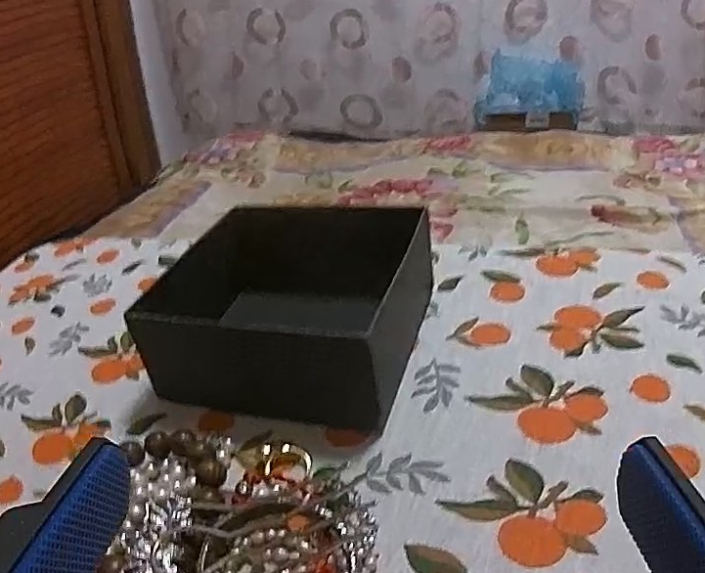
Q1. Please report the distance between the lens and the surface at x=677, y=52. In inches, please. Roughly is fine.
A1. ~69 inches.

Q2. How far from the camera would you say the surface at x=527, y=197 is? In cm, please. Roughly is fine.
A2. ~117 centimetres.

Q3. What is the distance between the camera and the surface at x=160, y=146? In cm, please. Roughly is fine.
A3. ~245 centimetres.

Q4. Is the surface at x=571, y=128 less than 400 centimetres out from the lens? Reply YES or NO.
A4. YES.

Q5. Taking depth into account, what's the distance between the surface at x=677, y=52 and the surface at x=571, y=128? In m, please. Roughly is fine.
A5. ~0.51 metres.

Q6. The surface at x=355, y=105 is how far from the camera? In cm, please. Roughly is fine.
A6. ~218 centimetres.

